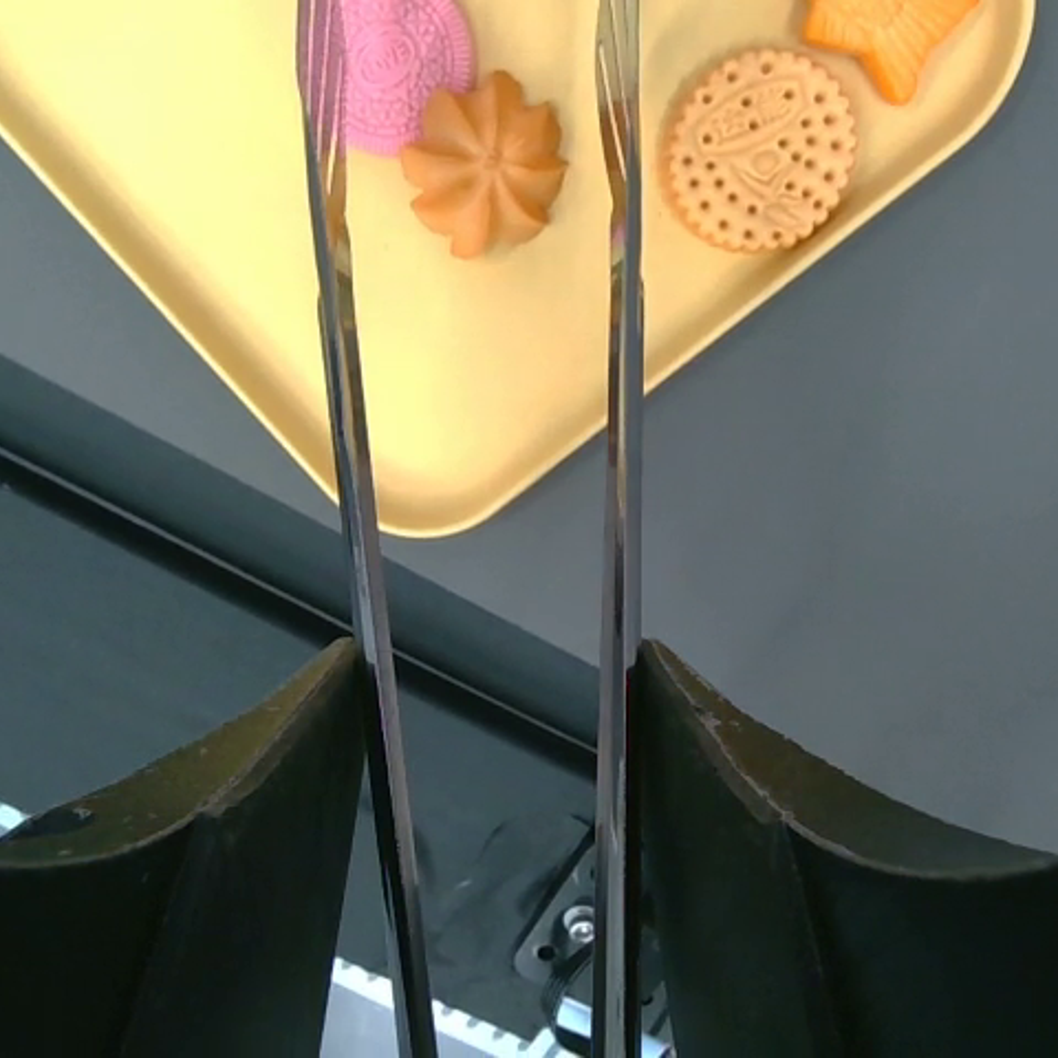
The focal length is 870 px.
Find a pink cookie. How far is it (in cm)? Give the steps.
Position in the image: (413, 67)
Endpoints: (347, 79), (474, 74)
Apparent span = √((474 - 347)² + (79 - 74)²) = 127 px
True span ≈ 3.3 cm
Distance = focal length · true span / apparent span = 870 · 3.3 / 127 = 22.6 cm
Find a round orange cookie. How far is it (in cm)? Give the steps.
Position in the image: (763, 146)
Endpoints: (759, 47), (759, 252)
Apparent span = 252 - 47 = 205 px
True span ≈ 4.8 cm
Distance = focal length · true span / apparent span = 870 · 4.8 / 205 = 20.4 cm
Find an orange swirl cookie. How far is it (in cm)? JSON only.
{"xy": [486, 164], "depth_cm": 21.8}
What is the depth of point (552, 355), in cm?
24.7
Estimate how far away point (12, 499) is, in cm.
27.9
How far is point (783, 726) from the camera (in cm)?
28.4
